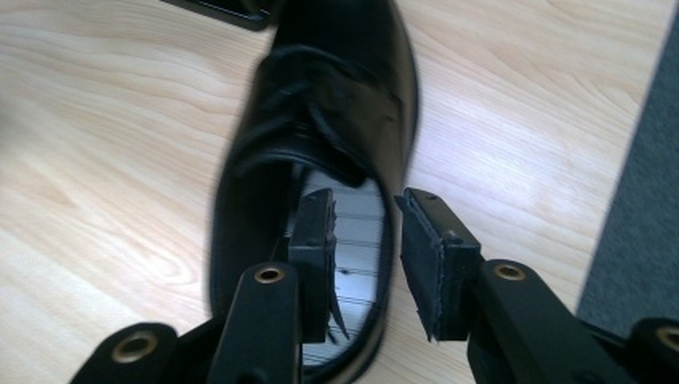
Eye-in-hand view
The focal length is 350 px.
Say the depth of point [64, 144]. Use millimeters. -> 270
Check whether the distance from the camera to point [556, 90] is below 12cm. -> nope
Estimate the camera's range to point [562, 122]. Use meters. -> 0.23
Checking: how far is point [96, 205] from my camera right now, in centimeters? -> 25
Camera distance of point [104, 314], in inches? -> 9
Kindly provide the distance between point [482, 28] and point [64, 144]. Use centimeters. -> 33
